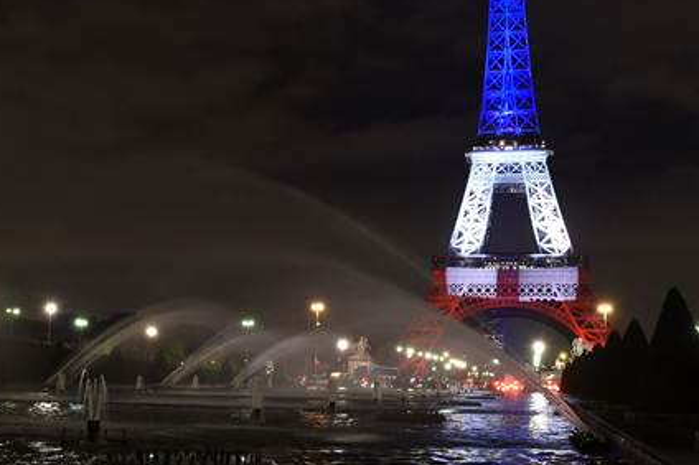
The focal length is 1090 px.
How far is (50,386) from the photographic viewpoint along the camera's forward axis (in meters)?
67.5

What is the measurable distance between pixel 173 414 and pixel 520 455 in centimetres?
1683

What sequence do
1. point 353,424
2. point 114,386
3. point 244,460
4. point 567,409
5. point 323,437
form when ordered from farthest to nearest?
point 114,386 > point 567,409 > point 353,424 > point 323,437 > point 244,460

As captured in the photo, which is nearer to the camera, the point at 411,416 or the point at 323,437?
the point at 323,437

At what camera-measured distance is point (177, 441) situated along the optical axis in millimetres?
26902

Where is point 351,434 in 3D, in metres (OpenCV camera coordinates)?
(0.05, 5.84, 32.00)

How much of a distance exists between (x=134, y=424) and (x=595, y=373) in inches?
1378

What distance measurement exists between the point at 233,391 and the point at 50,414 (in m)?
37.8

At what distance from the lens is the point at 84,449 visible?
24394 millimetres

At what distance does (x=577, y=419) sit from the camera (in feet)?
137

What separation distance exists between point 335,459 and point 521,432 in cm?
1267

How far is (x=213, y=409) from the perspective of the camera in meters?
45.1

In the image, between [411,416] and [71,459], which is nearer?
[71,459]

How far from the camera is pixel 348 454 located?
25455 mm

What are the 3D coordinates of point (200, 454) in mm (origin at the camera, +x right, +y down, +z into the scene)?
(-2559, 3785, 18730)

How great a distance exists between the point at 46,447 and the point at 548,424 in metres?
21.3

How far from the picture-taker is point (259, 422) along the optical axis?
36.2 m

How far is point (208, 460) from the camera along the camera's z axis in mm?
18555

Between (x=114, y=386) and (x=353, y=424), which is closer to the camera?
(x=353, y=424)

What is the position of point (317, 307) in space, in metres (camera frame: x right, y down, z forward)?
(-2.30, 5.28, 77.20)

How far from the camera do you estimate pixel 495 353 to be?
80.3m

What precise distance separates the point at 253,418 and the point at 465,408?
19.3 meters

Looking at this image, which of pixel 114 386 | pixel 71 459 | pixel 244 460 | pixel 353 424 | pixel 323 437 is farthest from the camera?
pixel 114 386
